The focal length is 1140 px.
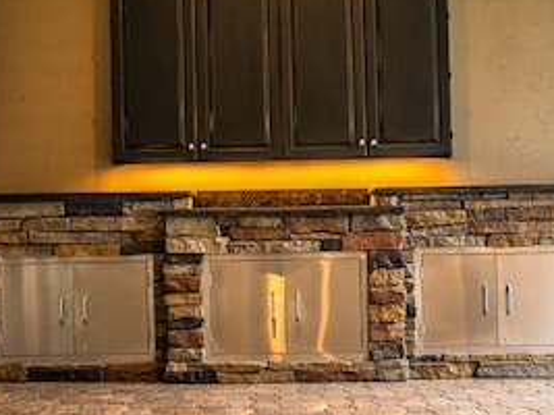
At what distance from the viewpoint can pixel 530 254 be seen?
19.6ft

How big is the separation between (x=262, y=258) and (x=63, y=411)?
1.26 m

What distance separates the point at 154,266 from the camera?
593cm

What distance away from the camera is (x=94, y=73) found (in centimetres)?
624

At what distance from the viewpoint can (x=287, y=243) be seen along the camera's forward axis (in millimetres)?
5803

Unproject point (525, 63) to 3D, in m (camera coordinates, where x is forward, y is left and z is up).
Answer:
(6.30, -1.37, 0.79)

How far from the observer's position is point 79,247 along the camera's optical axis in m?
5.93

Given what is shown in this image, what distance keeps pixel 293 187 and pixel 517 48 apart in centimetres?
145

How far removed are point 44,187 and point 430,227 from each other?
210cm

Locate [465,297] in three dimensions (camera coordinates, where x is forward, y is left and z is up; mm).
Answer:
(5992, -972, -461)

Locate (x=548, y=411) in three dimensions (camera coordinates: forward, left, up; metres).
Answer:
(5.16, -1.19, -0.89)

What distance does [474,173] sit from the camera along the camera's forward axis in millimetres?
6328

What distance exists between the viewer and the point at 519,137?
20.7ft

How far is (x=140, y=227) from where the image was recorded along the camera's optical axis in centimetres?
593

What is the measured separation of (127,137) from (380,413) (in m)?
2.02

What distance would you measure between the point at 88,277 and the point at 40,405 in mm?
811

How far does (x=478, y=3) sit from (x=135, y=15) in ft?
6.19

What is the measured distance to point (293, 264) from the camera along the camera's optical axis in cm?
582
